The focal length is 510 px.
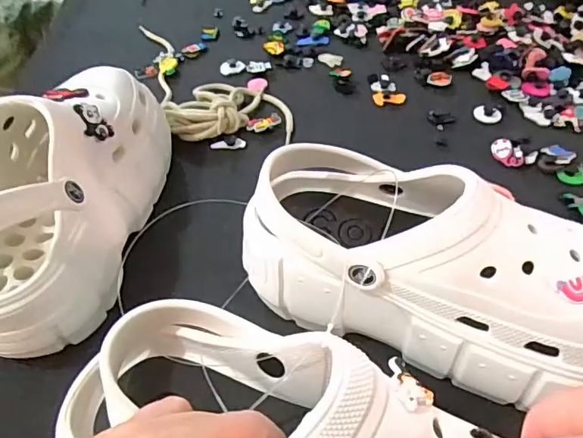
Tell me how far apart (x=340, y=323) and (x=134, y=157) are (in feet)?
0.691

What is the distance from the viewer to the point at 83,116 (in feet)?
1.173

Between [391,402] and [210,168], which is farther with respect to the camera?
[210,168]

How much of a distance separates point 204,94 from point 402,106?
0.662 feet

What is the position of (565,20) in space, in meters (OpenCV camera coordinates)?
(0.324, -0.235, 0.602)

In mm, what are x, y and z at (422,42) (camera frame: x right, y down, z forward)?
(152, -203, 587)

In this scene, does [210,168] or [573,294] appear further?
[210,168]

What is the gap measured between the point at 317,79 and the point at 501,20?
23.9 cm

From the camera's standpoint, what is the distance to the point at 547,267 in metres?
0.257

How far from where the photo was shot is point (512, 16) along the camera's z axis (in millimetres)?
609

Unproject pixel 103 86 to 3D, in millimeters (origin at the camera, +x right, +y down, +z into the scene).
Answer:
(-153, -107, 413)

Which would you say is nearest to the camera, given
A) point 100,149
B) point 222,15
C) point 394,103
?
point 100,149

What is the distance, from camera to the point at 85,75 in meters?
0.422

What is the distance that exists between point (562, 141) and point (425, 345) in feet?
0.929

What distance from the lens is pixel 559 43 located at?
0.560 meters

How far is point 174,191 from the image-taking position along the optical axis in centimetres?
44.8

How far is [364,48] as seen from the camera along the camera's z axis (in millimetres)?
596

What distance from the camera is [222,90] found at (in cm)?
52.9

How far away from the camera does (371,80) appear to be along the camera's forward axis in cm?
54.7

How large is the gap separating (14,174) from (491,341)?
0.344m

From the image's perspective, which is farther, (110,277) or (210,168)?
(210,168)

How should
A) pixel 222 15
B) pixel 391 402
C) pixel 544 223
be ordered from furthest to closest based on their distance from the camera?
pixel 222 15 → pixel 544 223 → pixel 391 402

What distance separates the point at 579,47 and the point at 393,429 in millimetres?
518
